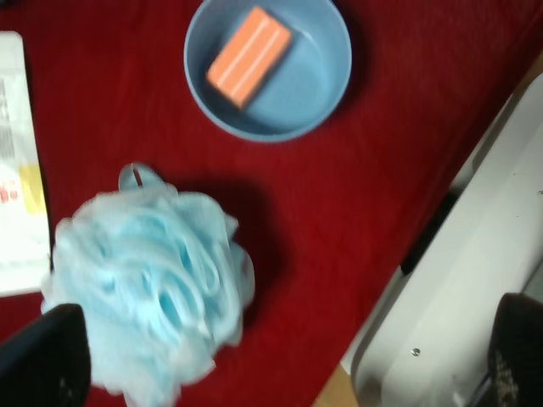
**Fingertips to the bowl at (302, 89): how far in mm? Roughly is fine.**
305 millimeters

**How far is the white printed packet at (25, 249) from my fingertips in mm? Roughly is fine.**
338 millimeters

